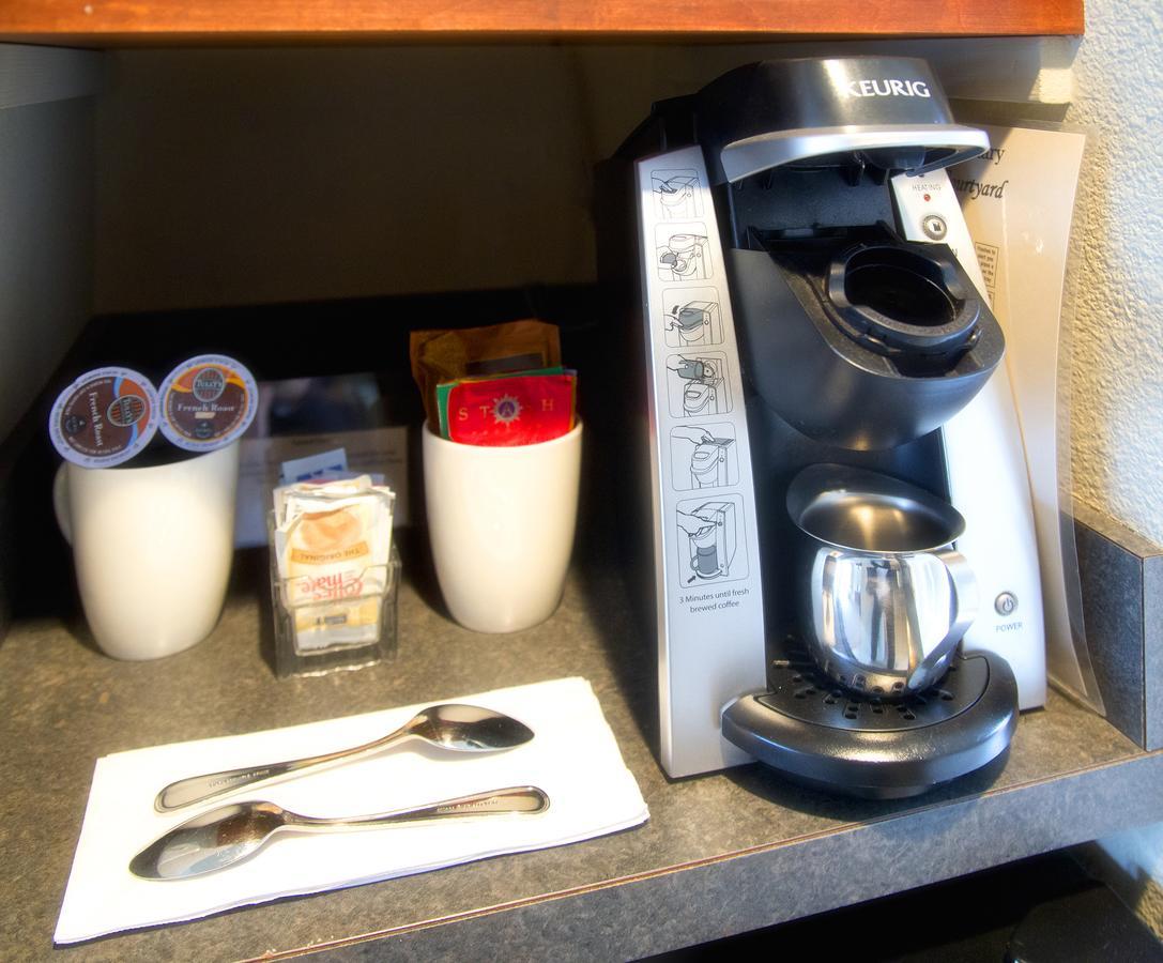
the keurig coffee maker @ (826, 436) physical width: 146mm
the metal spoon @ (269, 818) length: 155mm
larger physical object the white paper napkin @ (348, 790) or the coffee maker drip tray @ (878, 727): The white paper napkin
the white ceramic cup @ (150, 549) est. width: 85mm
object length the keurig coffee maker @ (826, 436): 283mm
